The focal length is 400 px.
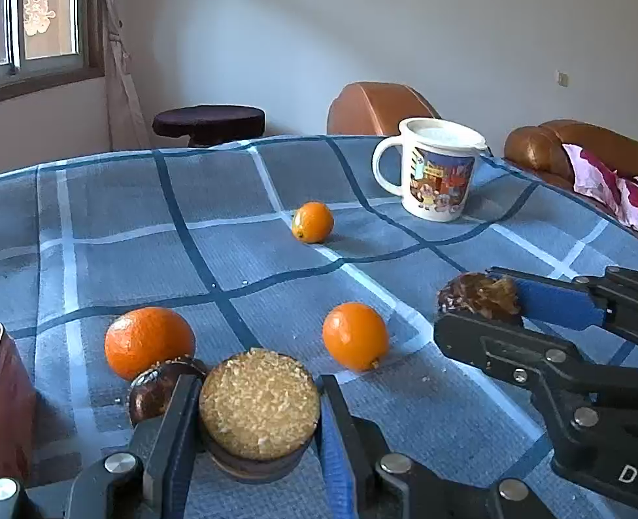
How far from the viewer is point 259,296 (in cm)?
27.8

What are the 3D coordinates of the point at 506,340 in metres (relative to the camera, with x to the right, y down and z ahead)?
(0.063, 0.025, 0.121)

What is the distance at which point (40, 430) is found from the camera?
0.492 feet

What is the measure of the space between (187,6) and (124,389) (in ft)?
8.50

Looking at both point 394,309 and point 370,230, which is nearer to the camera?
point 394,309

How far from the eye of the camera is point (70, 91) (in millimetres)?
1637

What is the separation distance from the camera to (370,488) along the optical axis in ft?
0.24

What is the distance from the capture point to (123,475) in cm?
6.5

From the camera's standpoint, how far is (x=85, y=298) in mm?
241

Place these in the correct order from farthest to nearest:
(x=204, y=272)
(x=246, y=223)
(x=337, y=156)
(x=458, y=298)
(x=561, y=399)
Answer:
(x=337, y=156) → (x=246, y=223) → (x=204, y=272) → (x=458, y=298) → (x=561, y=399)

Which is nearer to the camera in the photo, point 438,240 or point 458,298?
point 458,298

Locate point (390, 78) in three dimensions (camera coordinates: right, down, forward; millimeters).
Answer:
(481, -1128, 2322)

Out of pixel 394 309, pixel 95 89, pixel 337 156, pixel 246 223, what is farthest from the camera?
pixel 95 89

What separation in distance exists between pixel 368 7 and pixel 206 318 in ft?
8.07

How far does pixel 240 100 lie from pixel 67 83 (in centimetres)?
109.2

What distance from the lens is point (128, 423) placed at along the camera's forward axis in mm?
166

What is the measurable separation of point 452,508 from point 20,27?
6.656 ft

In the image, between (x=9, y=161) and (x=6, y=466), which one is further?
(x=9, y=161)

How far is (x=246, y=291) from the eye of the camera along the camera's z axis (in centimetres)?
28.2

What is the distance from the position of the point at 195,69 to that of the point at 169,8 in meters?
0.46

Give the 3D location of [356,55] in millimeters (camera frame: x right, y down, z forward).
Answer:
(271, -1252, 2254)

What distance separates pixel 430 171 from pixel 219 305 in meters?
0.27

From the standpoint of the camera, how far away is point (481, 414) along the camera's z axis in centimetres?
19.8
